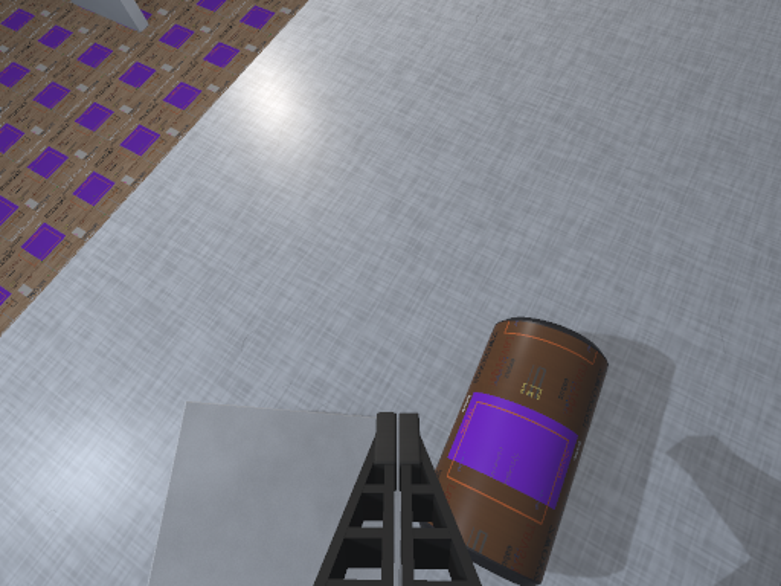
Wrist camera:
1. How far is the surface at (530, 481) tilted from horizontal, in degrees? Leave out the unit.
14
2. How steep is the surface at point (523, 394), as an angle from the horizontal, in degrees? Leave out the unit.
14
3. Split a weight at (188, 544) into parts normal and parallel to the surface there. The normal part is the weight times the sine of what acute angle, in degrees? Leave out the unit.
64
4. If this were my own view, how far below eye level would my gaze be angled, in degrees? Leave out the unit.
68
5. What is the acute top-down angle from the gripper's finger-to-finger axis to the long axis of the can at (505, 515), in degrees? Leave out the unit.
65
